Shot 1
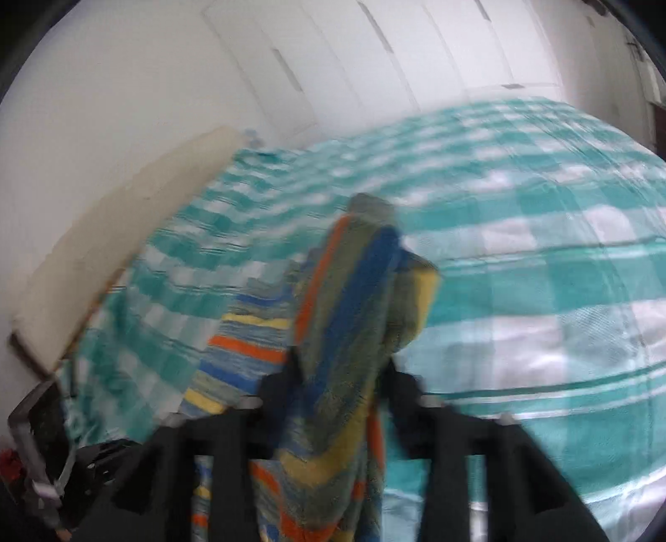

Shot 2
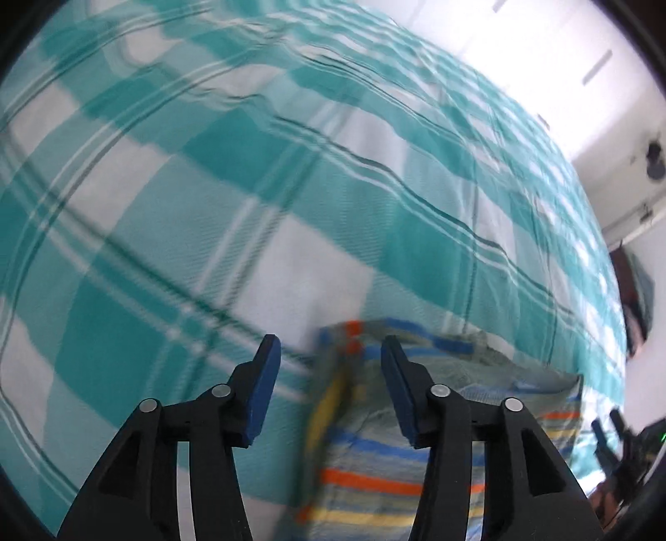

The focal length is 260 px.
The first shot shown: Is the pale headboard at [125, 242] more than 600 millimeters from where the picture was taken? Yes
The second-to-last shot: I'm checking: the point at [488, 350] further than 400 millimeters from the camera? No
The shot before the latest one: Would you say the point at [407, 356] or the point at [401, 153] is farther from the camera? The point at [401, 153]
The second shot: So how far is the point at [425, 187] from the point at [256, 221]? 154 millimeters
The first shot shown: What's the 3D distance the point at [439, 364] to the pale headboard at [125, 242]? 1136 millimeters
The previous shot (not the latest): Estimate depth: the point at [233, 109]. 1687 millimeters
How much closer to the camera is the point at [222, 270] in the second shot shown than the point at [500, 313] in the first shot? 95 millimeters
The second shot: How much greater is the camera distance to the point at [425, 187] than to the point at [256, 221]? 69 millimeters
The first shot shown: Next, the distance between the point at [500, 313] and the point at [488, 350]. 44 millimeters
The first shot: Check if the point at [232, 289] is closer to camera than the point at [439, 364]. No
